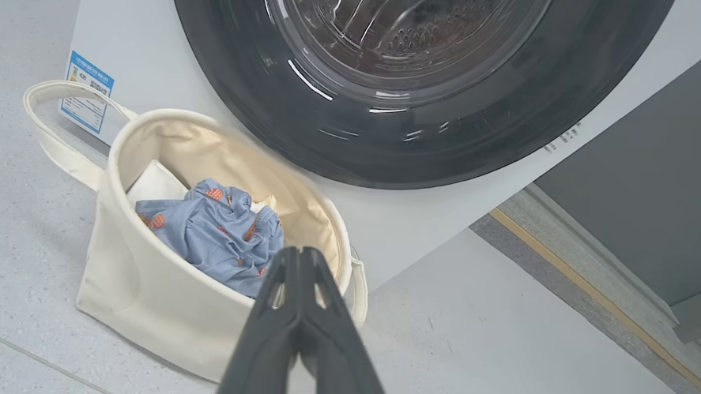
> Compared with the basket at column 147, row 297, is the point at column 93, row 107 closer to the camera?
No.
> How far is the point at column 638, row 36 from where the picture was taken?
15.3 inches.
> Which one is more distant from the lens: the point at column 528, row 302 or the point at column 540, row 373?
The point at column 528, row 302.
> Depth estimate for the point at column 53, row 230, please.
19.3 inches.
